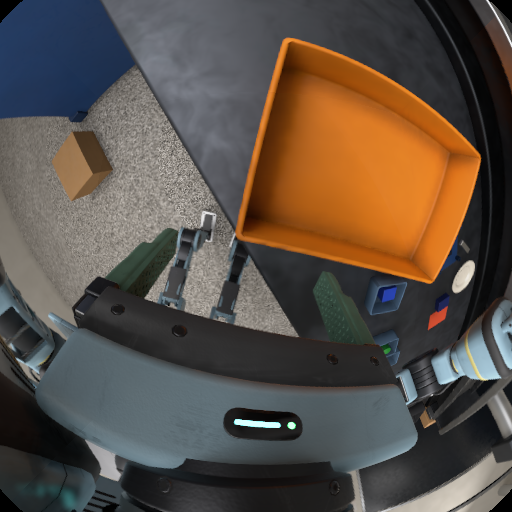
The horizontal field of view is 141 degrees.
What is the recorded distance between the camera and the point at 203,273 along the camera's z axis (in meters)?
1.454

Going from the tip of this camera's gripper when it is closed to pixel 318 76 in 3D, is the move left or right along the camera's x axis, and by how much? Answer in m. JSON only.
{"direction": "right", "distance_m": 0.099}

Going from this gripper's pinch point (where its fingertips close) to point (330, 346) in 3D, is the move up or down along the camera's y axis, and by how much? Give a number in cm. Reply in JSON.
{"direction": "down", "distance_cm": 2.8}

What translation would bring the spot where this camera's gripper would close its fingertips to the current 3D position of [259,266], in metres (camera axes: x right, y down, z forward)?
(0.011, 0.015, 0.232)

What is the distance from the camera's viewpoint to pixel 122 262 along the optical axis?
90 millimetres

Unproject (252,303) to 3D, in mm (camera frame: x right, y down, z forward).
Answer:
(-27, 365, 1576)

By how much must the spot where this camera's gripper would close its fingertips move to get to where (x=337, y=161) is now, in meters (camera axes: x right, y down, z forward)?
(0.133, -0.154, 0.137)

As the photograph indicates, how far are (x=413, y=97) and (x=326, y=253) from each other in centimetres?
26.2

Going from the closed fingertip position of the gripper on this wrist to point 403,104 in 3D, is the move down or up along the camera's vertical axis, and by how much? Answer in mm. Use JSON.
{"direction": "up", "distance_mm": 230}

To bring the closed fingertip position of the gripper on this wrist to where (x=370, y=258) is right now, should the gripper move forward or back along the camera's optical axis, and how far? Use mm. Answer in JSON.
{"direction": "forward", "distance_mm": 151}

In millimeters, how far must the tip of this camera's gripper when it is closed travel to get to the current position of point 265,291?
1395

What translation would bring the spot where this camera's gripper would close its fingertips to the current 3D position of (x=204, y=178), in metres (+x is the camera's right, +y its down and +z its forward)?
(-0.078, -0.129, 0.161)

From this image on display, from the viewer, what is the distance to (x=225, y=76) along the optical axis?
0.233m

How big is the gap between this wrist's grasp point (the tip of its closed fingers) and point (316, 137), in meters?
0.242

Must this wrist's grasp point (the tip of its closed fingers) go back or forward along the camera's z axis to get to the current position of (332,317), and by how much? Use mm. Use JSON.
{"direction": "back", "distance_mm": 31}

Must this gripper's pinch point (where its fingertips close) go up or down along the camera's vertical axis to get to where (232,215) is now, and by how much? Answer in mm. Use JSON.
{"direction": "up", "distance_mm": 72}

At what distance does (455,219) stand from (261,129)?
369 mm

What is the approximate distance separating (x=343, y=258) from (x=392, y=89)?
0.838 ft

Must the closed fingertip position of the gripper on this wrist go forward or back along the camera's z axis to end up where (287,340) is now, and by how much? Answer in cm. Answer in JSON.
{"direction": "back", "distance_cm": 8.8}

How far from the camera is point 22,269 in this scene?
47.82 inches
